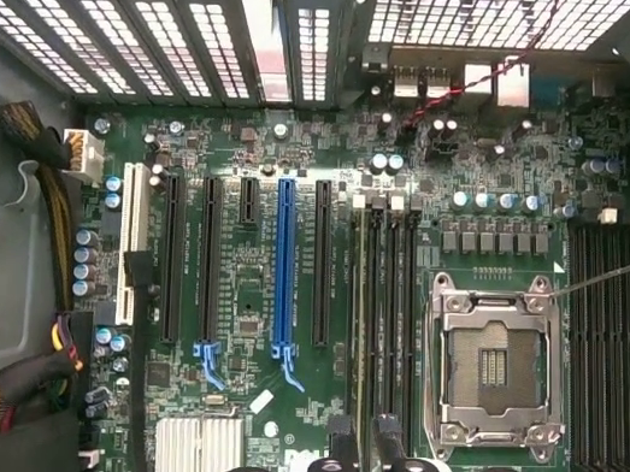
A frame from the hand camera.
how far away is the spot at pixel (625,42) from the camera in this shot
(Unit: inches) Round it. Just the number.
9
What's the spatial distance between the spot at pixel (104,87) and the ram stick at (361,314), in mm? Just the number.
182
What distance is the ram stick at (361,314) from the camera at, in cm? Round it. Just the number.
26
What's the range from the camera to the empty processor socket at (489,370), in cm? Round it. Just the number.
25
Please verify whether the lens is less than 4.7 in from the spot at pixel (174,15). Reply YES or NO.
NO
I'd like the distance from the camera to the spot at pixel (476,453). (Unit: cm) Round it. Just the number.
25
